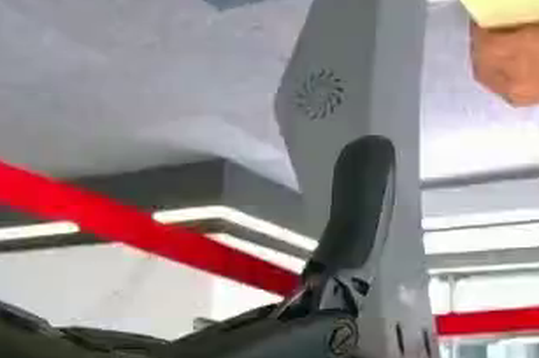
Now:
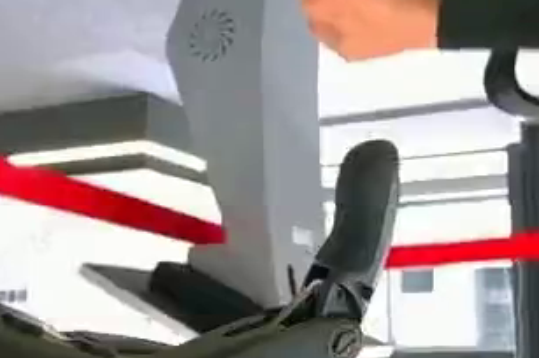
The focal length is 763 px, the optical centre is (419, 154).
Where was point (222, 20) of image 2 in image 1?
[330, 80]
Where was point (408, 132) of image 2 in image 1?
[479, 200]
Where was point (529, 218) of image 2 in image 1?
out of view
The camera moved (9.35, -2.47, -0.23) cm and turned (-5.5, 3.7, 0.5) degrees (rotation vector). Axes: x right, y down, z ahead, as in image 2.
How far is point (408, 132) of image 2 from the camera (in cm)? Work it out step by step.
In image 1: (479, 200)
Lens distortion: small
Corrected for the turn = (479, 200) rotated by (5.5, -3.7, -0.5) degrees = (430, 126)
Disparity in x = 430 - 408 = 22 px
Pixels from centre = 430 - 419 = 11 px
Depth = (focal length * move right - pixels from centre * move ahead) / disparity = (763 * 9.35 - 11 * (-0.23)) / 22 = (7134.05 - (-2.53)) / 22 = 7136.58 / 22 = 324.4 cm
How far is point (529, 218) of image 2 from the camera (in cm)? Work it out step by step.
In image 1: out of view, so can't triangulate
Estimated depth: about 312.5 cm
